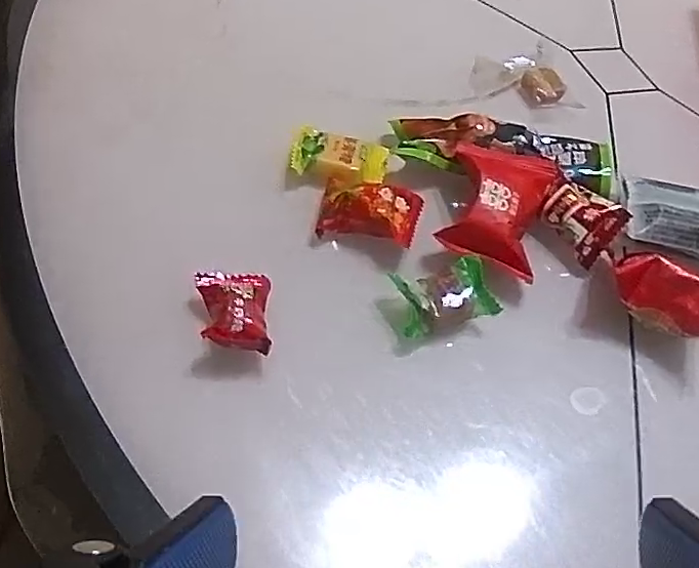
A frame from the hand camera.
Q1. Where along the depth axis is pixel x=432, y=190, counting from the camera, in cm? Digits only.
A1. 37.3

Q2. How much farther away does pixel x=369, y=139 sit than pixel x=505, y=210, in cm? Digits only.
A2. 5.8

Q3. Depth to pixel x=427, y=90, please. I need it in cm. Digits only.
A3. 42.1

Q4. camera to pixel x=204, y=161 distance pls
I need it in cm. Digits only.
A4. 36.8

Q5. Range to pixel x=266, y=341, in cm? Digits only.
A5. 29.4

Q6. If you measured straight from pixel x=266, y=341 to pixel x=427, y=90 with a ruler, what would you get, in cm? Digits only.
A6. 19.7

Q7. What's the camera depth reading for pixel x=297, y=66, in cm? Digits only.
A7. 42.2

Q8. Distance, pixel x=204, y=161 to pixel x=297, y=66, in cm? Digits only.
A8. 9.3

